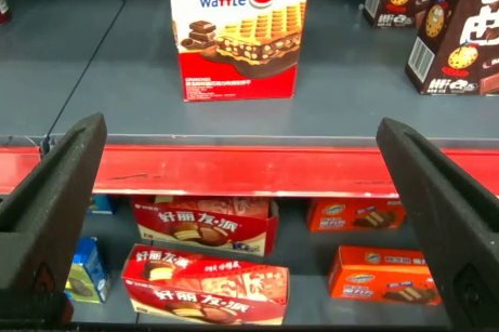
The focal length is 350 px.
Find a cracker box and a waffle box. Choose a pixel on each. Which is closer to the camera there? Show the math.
Cracker box: pixel (185, 287), depth ≈ 51.6 cm
Waffle box: pixel (491, 32), depth ≈ 28.4 cm
Compare the depths: 28.4 < 51.6
Closer: waffle box
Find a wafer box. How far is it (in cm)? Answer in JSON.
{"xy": [378, 274], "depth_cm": 54.7}
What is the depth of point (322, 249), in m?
0.672
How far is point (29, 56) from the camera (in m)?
0.391
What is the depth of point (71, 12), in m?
0.472
